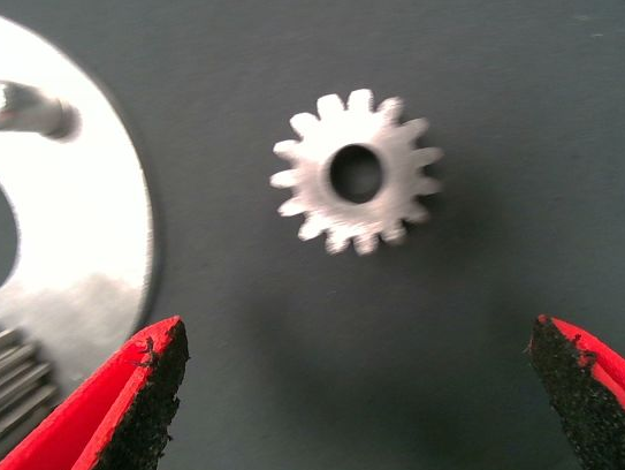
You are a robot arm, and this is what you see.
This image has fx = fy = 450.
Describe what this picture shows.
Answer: A metal gear lies on a dark surface between two red gripper fingers with black pads, with part of a round metal piece at the left edge.
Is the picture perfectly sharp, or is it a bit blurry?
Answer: It is a bit blurry, with soft edges on the metal parts.
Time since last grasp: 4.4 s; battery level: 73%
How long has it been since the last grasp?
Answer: It has been 4.4 s since the last grasp.
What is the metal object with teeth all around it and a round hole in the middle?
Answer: A gear
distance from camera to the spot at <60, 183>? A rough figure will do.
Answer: 140 millimetres
